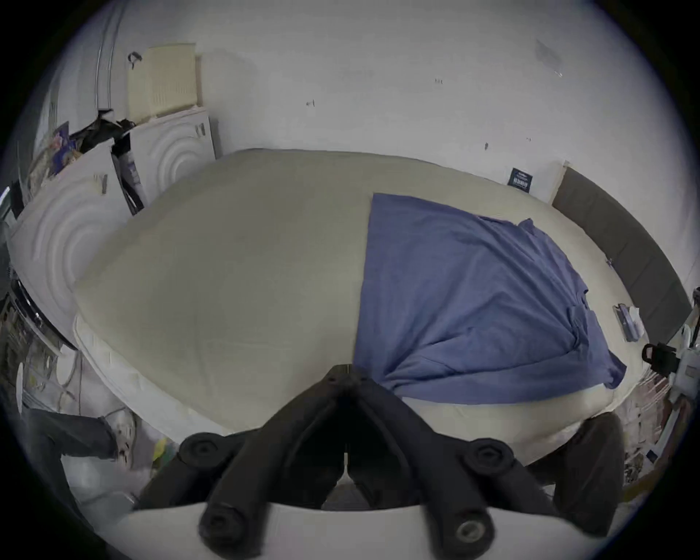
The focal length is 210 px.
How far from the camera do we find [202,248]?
1.097 ft

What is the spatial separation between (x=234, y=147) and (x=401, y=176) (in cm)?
106.0

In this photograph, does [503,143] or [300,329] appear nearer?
[300,329]

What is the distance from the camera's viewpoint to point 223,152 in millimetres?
1004

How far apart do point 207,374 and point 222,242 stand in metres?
0.256

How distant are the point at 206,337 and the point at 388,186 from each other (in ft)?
1.922

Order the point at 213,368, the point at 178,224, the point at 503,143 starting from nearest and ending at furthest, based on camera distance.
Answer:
the point at 213,368, the point at 178,224, the point at 503,143

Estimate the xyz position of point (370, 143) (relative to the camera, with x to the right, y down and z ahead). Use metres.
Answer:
(0.105, -0.722, 0.930)

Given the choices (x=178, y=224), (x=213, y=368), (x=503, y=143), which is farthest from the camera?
(x=503, y=143)

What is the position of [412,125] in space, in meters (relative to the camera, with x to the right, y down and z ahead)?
(0.314, -0.787, 0.829)

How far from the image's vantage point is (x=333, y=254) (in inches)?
13.34

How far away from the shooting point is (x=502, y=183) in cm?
93.1

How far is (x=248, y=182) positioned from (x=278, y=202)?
213 millimetres

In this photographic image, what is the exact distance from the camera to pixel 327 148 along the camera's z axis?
97.4 cm

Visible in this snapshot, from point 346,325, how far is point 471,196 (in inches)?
26.90

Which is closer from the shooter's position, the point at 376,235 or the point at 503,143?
the point at 376,235

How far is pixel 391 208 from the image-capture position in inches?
17.41

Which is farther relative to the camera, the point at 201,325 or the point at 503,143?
the point at 503,143

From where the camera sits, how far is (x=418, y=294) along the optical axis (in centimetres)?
29.2

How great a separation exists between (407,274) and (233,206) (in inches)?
17.26

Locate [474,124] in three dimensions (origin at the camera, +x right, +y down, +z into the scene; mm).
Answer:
(648, -817, 748)

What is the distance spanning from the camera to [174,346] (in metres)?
0.209

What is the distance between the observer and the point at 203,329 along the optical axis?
0.749 ft
